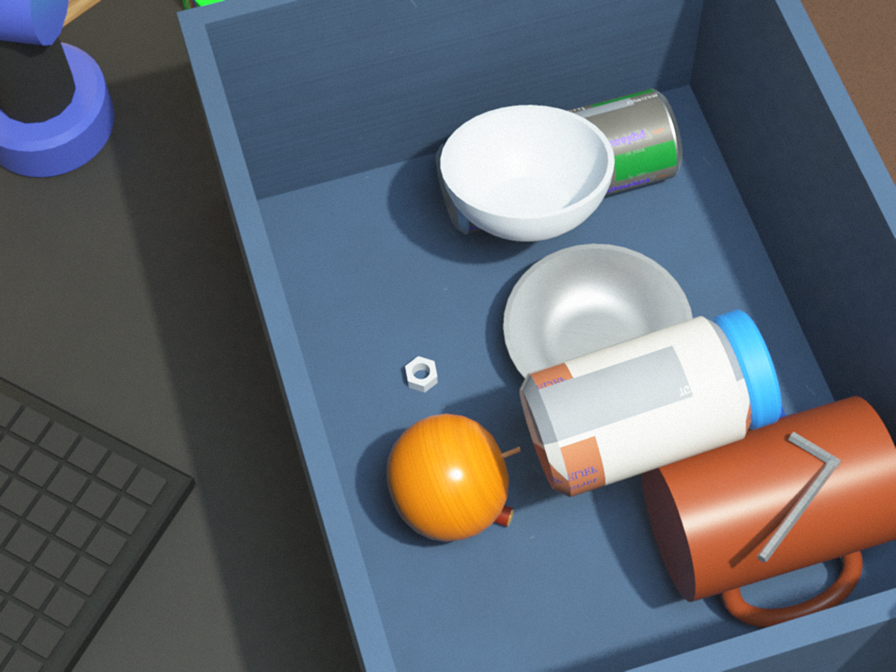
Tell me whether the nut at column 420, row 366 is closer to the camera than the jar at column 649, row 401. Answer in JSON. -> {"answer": false}
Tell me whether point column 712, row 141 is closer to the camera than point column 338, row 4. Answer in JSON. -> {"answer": false}
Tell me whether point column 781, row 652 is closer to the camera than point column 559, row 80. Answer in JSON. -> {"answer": true}
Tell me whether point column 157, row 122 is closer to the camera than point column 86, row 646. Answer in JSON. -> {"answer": false}
